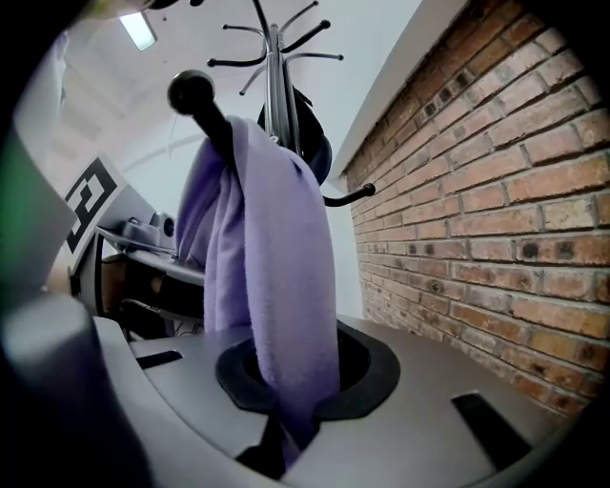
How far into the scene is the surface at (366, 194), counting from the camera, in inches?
8.0 inches
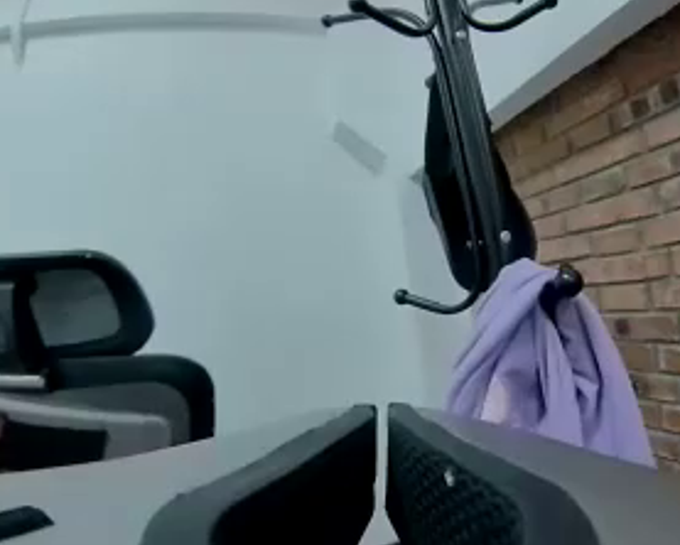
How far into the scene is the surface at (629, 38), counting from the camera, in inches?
18.8 inches
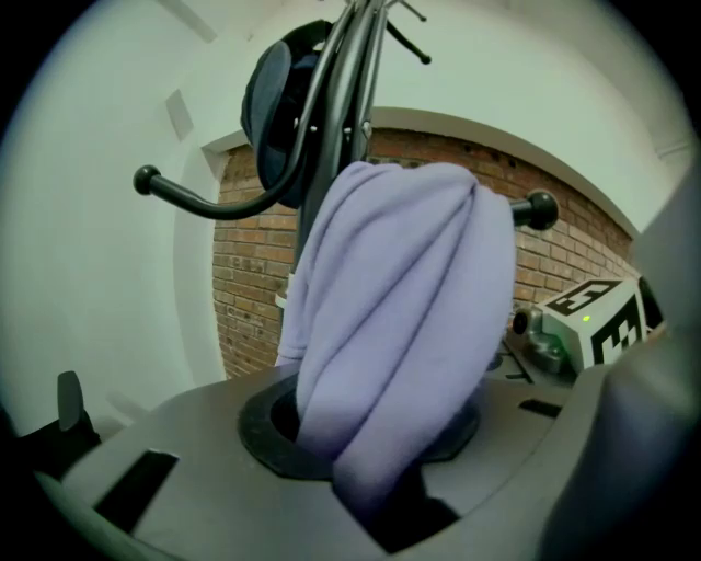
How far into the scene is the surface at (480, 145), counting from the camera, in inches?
15.3 inches
